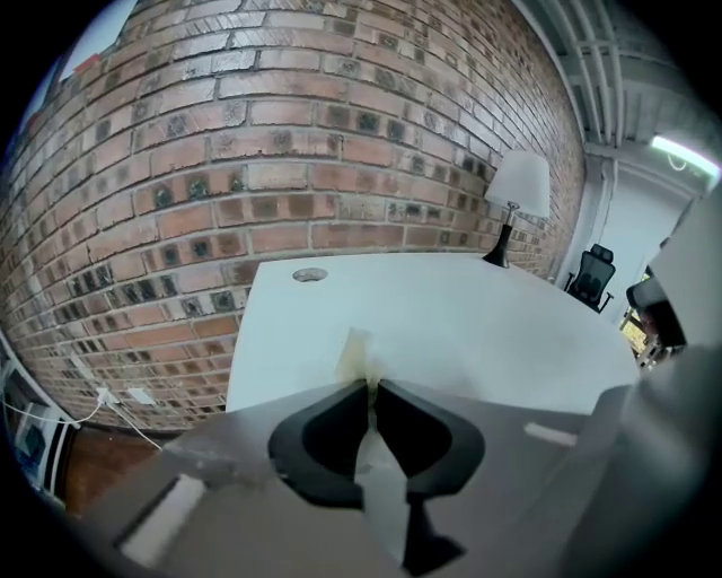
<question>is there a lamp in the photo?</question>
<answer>yes, there is</answer>
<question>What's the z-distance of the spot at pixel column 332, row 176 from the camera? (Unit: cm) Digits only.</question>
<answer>29.1</answer>
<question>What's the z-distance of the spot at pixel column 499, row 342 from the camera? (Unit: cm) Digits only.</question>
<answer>16.8</answer>
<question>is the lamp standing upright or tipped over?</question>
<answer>the lamp is standing upright.</answer>
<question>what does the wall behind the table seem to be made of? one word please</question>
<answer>brick</answer>
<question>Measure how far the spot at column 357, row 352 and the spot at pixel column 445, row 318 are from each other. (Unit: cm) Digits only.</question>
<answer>13.9</answer>
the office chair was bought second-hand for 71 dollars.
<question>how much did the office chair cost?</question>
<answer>the office chair cost 71 dollars.</answer>
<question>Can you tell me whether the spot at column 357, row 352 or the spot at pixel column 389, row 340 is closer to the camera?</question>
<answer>spot at column 357, row 352</answer>
